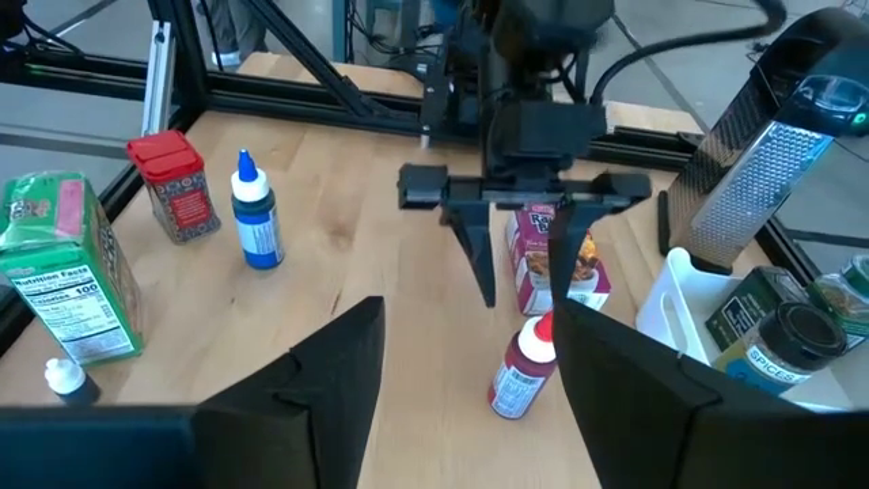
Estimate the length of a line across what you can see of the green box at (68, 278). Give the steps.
True span ≈ 13.5 cm
Opposite edges: (23, 176), (104, 359)
Span in the image = √((104 − 23)² + (359 − 176)²) = 200 px
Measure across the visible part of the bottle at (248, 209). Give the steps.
True span ≈ 3.3 cm
Opposite edges: (233, 212), (275, 206)
Span in the image = √((275 − 233)² + (212 − 206)²) = 42 px
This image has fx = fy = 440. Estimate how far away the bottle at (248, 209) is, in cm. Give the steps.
Depth = focal length × true span / span in the image = 440 × 3.3 / 42 = 34.6 cm
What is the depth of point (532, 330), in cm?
28.4
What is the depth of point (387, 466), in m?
0.306
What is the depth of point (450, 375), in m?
0.361
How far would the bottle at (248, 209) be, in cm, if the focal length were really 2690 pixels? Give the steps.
Depth = focal length × true span / span in the image = 2690 × 3.3 / 42 = 211.4 cm
